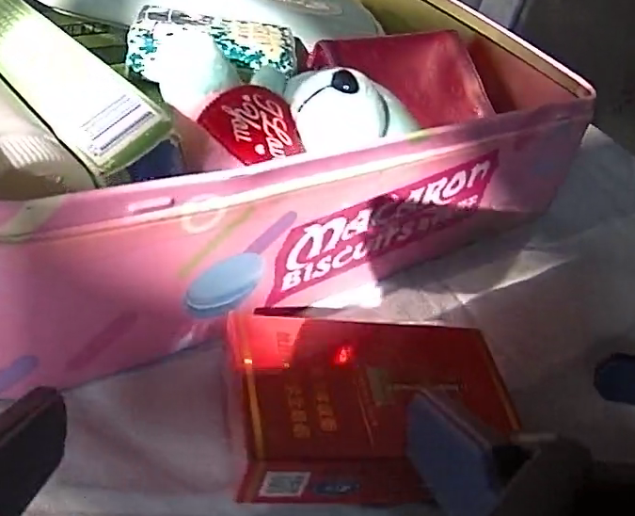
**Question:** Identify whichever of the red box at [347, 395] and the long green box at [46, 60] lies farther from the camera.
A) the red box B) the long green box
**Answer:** B

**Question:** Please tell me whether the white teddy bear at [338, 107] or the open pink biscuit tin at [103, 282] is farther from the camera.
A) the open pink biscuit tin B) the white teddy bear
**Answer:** B

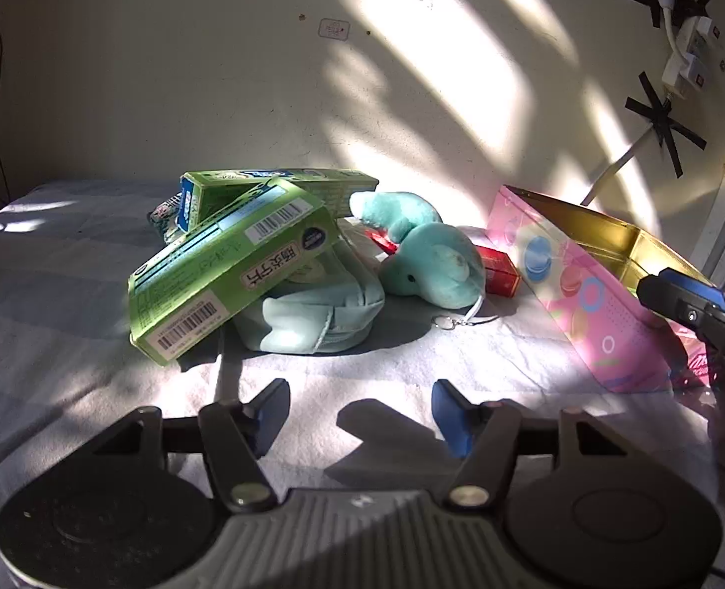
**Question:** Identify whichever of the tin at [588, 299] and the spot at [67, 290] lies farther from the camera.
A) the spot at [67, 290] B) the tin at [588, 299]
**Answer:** B

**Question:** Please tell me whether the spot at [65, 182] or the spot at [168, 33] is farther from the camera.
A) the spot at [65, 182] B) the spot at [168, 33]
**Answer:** A

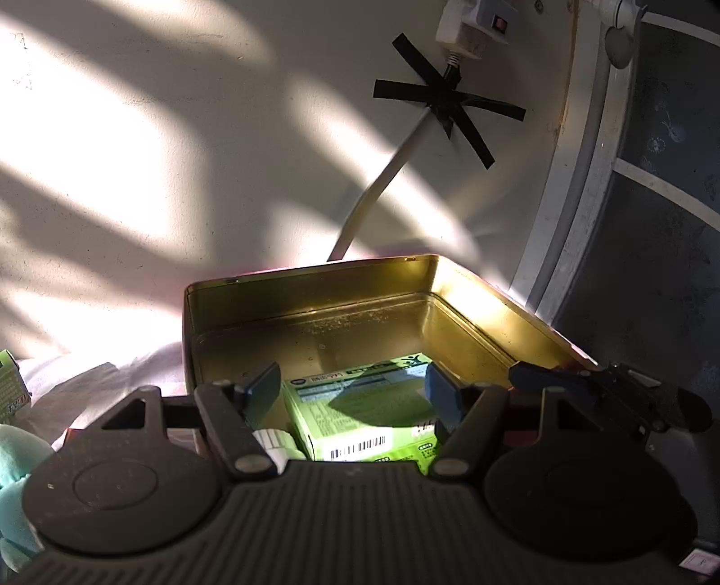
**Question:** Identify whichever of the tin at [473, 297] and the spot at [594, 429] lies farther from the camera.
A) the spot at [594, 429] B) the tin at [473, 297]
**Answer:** B

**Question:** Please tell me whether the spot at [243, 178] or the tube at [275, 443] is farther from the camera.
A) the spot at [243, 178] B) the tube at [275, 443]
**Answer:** A

